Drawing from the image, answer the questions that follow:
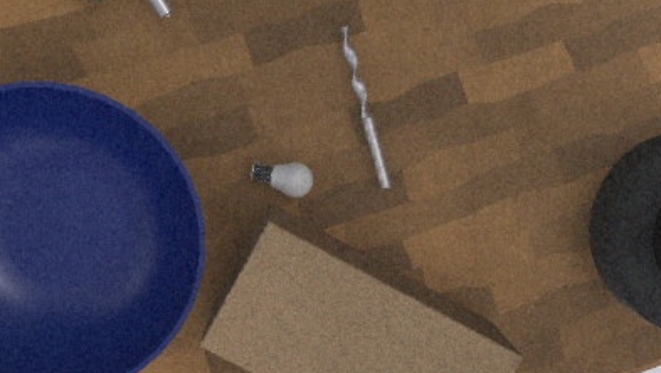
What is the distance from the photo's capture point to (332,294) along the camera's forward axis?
1.366 feet

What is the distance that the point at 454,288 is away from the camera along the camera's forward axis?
19.29 inches

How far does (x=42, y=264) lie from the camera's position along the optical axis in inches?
18.54

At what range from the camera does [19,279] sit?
0.471 m

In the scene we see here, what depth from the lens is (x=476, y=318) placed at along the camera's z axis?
0.471 metres

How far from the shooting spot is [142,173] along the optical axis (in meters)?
0.459

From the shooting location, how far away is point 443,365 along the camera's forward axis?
1.391 ft
